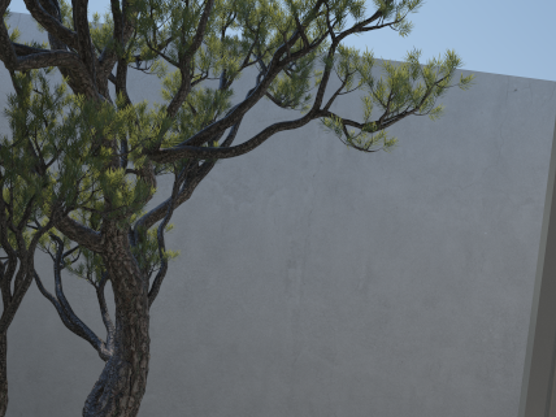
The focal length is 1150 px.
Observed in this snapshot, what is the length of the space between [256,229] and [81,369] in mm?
1346

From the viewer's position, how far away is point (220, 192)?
6.95 meters

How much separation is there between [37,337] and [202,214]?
4.02 feet

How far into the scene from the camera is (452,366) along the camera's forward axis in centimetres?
694

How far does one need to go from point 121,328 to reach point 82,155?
98 cm

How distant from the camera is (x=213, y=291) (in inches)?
271

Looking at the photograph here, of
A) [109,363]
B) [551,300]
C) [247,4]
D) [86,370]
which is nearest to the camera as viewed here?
[551,300]

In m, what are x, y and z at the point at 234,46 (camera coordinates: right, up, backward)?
(-0.16, 0.59, -4.38)

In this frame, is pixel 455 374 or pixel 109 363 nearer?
pixel 109 363

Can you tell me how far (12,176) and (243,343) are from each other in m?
3.70

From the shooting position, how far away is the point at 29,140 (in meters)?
3.56

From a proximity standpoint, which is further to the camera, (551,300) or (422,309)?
(422,309)

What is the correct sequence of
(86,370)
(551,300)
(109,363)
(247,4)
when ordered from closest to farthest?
(551,300) → (109,363) → (247,4) → (86,370)

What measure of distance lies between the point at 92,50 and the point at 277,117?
3.51 metres

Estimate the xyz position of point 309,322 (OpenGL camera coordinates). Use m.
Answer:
(0.19, -0.69, -6.91)

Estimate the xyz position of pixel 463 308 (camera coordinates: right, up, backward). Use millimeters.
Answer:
(1122, -606, -6978)

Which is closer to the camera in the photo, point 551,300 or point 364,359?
point 551,300

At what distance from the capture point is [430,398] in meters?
6.91

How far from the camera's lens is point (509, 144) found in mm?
7088

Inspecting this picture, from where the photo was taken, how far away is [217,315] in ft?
22.6

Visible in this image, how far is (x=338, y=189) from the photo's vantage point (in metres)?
6.99

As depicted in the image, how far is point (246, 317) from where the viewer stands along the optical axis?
22.6ft

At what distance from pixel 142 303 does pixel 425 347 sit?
327 centimetres
